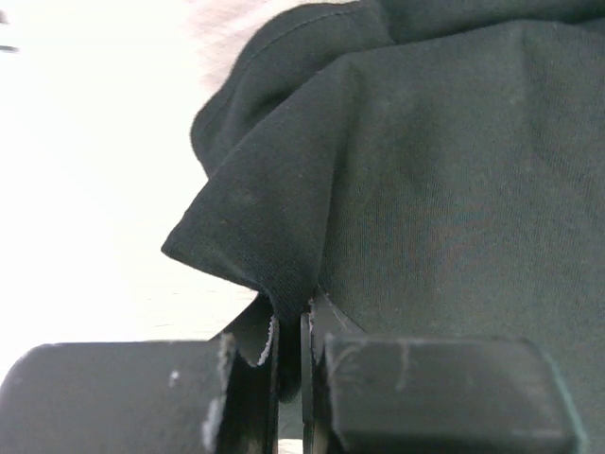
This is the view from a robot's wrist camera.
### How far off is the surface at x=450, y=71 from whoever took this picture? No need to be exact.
The camera is 6 in from the surface at x=450, y=71.

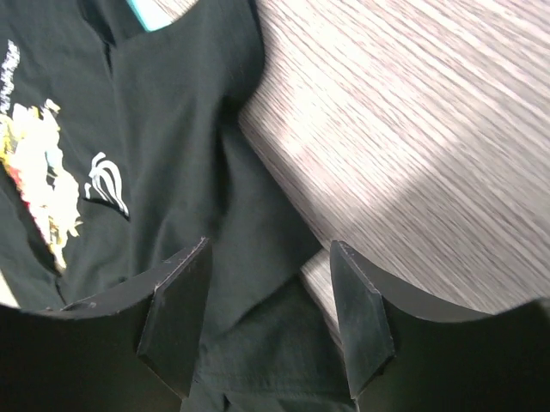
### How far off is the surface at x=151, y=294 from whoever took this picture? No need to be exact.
The camera is 3 in from the surface at x=151, y=294.

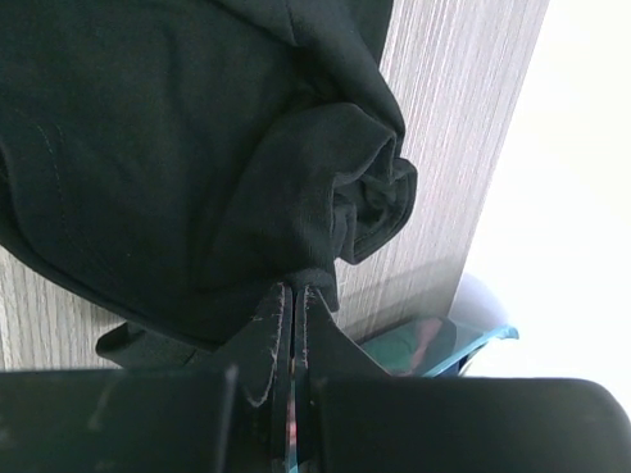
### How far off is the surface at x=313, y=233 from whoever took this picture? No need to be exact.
The camera is 7 in from the surface at x=313, y=233.

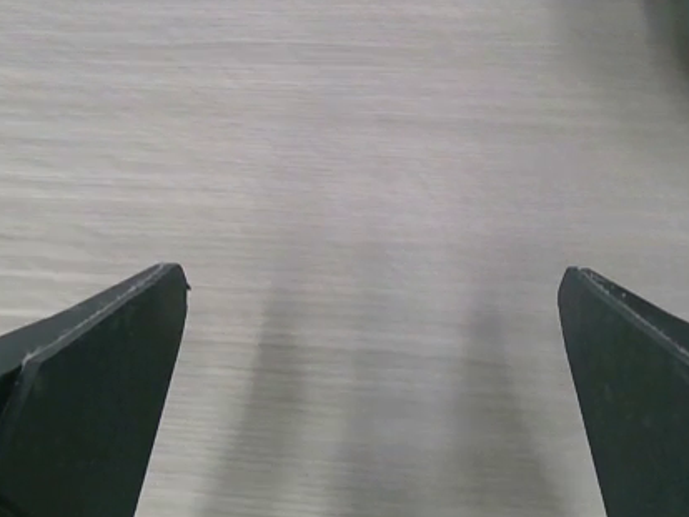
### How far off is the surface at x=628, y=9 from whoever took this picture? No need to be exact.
The camera is 10 in from the surface at x=628, y=9.

